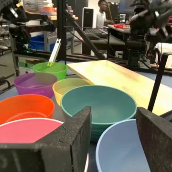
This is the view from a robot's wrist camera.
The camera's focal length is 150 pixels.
Operator: What distance lies between the blue bowl near (126, 148) and the tips of the gripper?
1. 39.4cm
2. 155.4cm
3. 19.9cm
4. 78.3cm
Robot: 3
